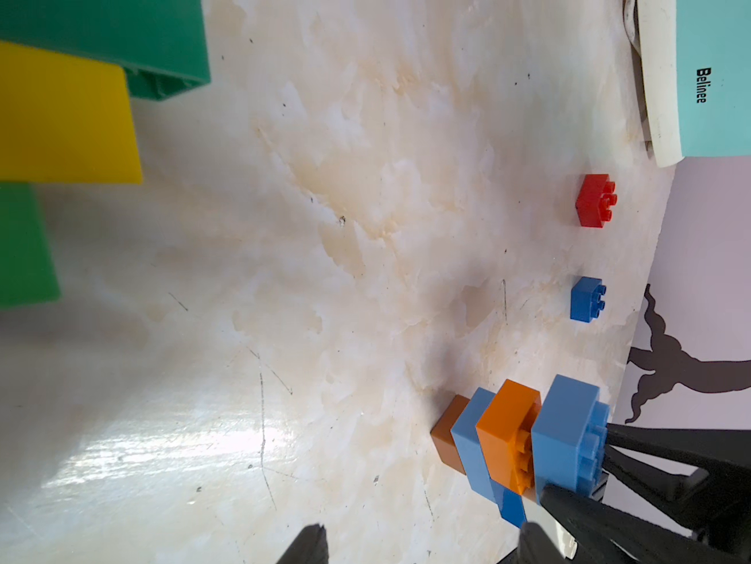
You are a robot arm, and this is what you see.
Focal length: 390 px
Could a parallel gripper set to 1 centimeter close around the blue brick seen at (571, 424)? No.
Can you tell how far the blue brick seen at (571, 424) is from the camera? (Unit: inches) Depth: 6.2 inches.
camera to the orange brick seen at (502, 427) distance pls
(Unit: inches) Approximately 7.0 inches.
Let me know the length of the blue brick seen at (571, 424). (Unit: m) Around 0.045 meters, longest side.
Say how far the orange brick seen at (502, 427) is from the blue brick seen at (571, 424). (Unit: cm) Close to 3.2 centimeters.
